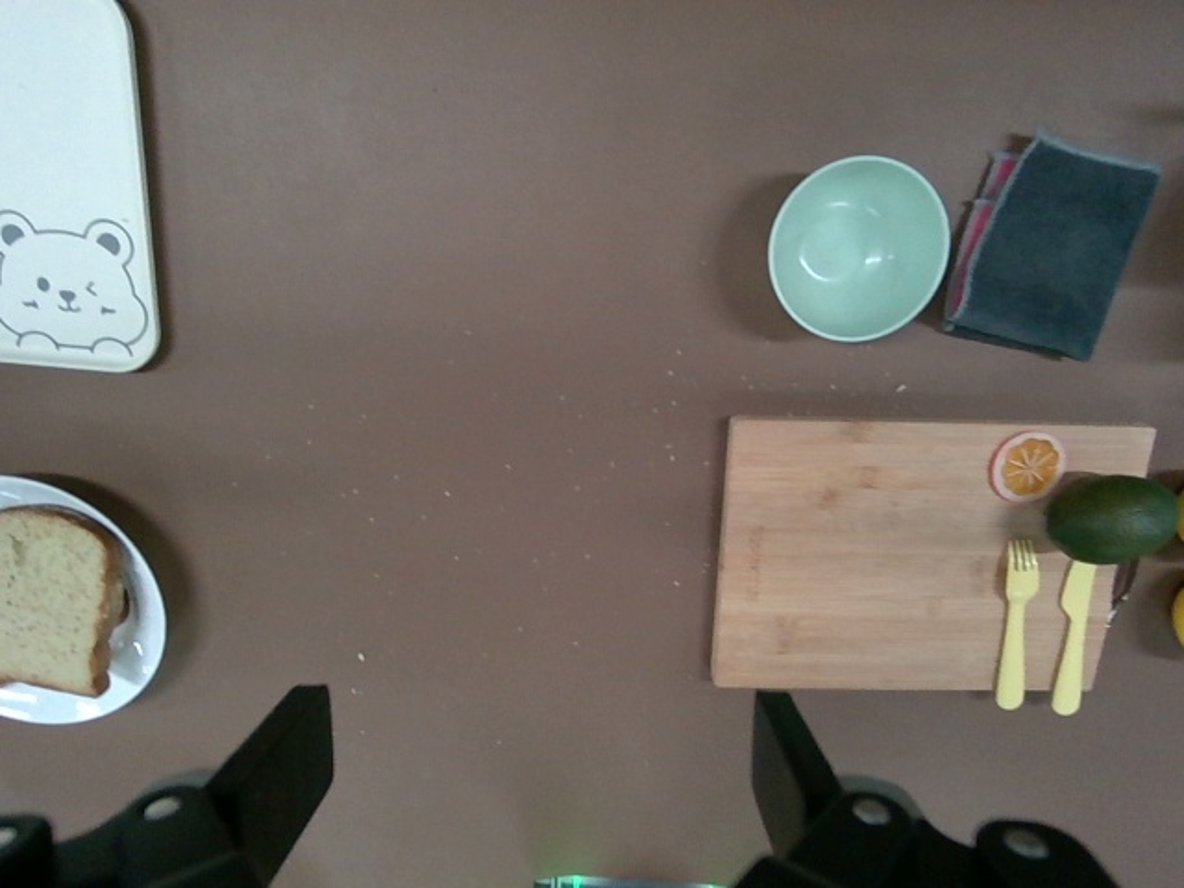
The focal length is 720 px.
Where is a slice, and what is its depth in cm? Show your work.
Pixel: (60, 555)
Opposite edges: (61, 509), (61, 689)
Size in the image = 689 − 509 = 180 px
Physical size ≈ 14.4 cm
Depth = focal length × physical size ÷ size in the image = 720 × 14.4 ÷ 180 = 57.6 cm
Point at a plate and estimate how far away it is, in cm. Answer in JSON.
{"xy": [137, 639], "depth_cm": 59.0}
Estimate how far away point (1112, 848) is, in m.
0.67
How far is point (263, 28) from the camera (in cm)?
48.7
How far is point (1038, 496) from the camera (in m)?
0.56
